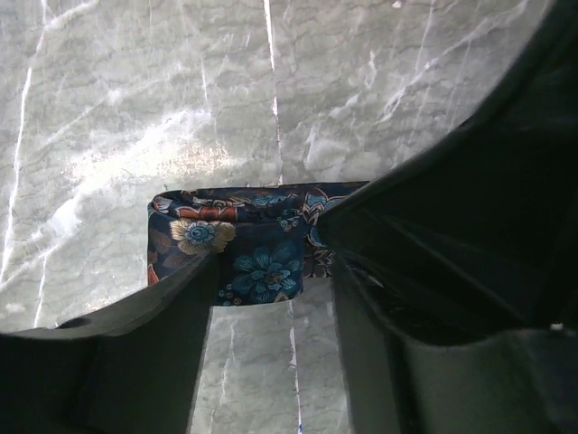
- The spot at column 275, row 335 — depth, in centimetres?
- It's 19.7 cm away.
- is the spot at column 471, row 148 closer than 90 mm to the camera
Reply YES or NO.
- YES
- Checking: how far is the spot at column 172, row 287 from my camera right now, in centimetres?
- Somewhere near 10.2 cm.
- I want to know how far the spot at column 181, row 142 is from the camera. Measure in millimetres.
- 183 mm from the camera.
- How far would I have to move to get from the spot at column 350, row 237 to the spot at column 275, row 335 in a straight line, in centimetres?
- Estimated: 10.0 cm.
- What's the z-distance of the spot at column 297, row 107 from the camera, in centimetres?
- I'd say 18.7 cm.
